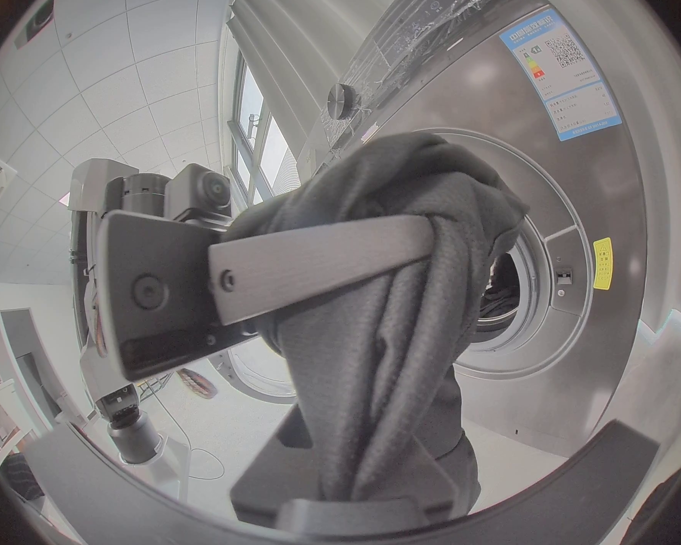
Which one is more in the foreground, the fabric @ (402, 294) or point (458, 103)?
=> The fabric @ (402, 294).
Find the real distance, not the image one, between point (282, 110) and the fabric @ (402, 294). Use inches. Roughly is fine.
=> 55 inches.
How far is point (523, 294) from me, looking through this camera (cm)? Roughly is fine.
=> 19 centimetres.
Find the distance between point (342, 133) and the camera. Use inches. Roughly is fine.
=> 11 inches.
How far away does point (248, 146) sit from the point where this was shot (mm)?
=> 2367 millimetres.
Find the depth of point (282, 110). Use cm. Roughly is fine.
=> 97 centimetres.
